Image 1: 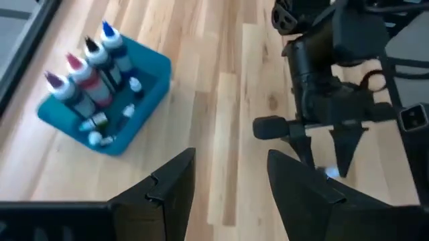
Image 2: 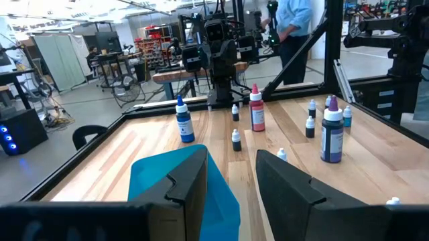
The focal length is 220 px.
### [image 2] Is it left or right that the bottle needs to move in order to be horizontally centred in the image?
left

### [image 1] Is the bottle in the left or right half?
left

